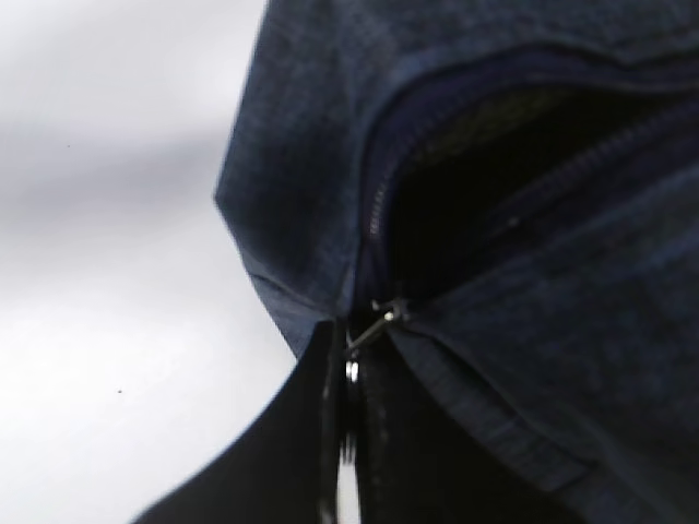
Input: How far away from the viewer does the surface at [106, 217] sit? No need to be exact.
Output: 23 centimeters
Input: Taking depth into account, what's the distance between the surface at [87, 210] and the surface at [199, 333]? No need to be exact.
Output: 7 centimeters
Input: Compute the norm of the vector from the surface at [164, 68] to the surface at [22, 273]. No need to be exact.
Output: 12 centimeters
Input: Find the distance between the surface at [1, 359] and the camera. No need to be exact.
Output: 20 centimeters
Input: Let me know the depth of the surface at [22, 273]. No need to be exact.
Output: 21 centimeters
Input: What distance is the surface at [247, 462] from the camera at? No need to be exact.
Output: 7 centimeters
